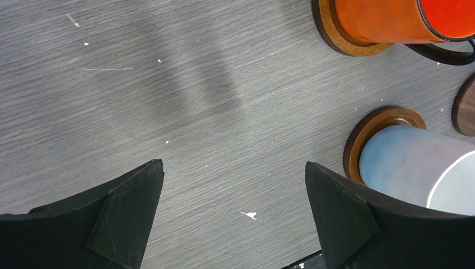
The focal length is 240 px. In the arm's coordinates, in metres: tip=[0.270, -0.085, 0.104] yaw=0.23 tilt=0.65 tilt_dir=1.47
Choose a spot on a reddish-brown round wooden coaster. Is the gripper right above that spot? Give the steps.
Reddish-brown round wooden coaster: pixel (464, 103)
Going straight down, the gripper lands at: (211, 130)
Gap right in the image ≈ 0.312 m
Gap up in the image ≈ 0.018 m
Image right, in the arm's axes = (cos(yaw), sin(yaw)) = (cos(0.23), sin(0.23)) = (0.974, 0.228)
Image up, in the arm's axes = (-sin(yaw), cos(yaw)) = (-0.228, 0.974)
Move = gap right · image right + gap up · image up = 0.312 · (0.974, 0.228) + 0.018 · (-0.228, 0.974) = (0.300, 0.089) m
Goal = tip + move = (0.270, -0.085) + (0.300, 0.089) = (0.570, 0.004) m
Length of the move = √(0.300² + 0.089²) = 0.313 m
Lined up (within 0.02 m)? 0.313 ≥ 0.02, so no
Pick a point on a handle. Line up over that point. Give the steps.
Handle: pixel (449, 57)
Going straight down, the gripper lands at: (211, 130)
Gap right in the image ≈ 0.192 m
Gap up in the image ≈ 0.068 m
Image right, in the arm's axes = (cos(yaw), sin(yaw)) = (cos(0.23), sin(0.23)) = (0.974, 0.228)
Image up, in the arm's axes = (-sin(yaw), cos(yaw)) = (-0.228, 0.974)
Move = gap right · image right + gap up · image up = 0.192 · (0.974, 0.228) + 0.068 · (-0.228, 0.974) = (0.172, 0.110) m
Goal = tip + move = (0.270, -0.085) + (0.172, 0.110) = (0.442, 0.025) m
Length of the move = √(0.172² + 0.110²) = 0.204 m
Already lined up (within 0.02 m)? 0.204 ≥ 0.02, so no
